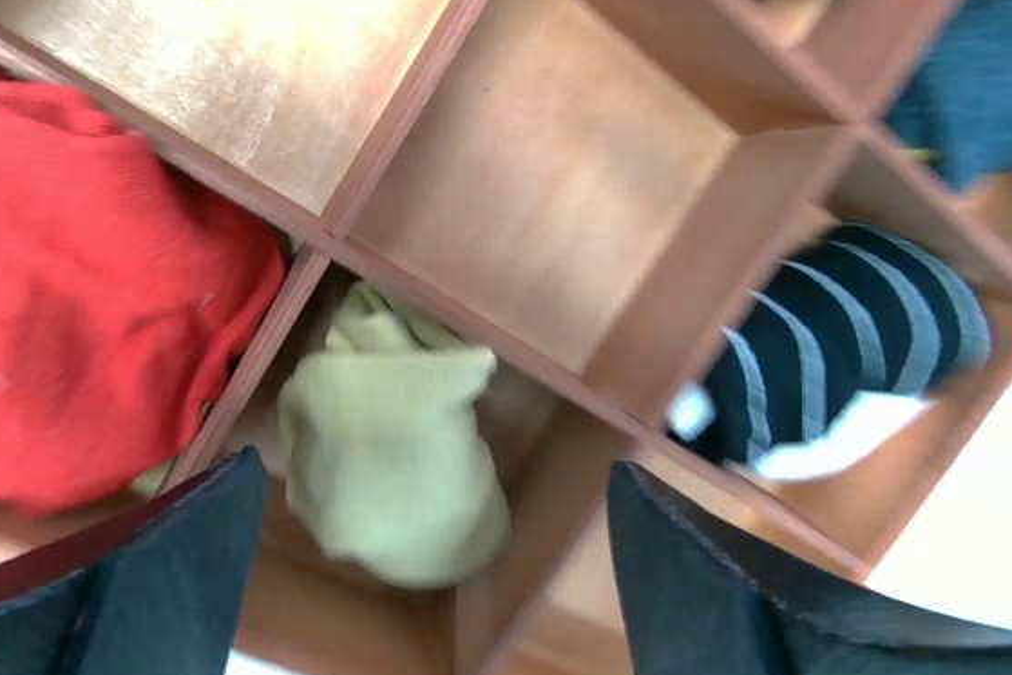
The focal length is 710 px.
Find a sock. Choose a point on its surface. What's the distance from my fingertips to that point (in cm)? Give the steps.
Where the fingertips would meet: at (434, 472), depth ≈ 14.9 cm
Sock: at (969, 107), depth ≈ 17.1 cm
Ahead = object depth - fingertip depth = 17.1 - 14.9 = 2.2 cm
Right of the fingertips ≈ 12.9 cm
Down from the fingertips ≈ -8.6 cm
Distance = √(ahead² + right² + down²) = √(2.2² + 12.9² + (-8.6)²) = 15.7 cm
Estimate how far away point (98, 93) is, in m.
0.133
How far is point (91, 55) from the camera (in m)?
0.159
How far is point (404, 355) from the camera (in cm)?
14.8
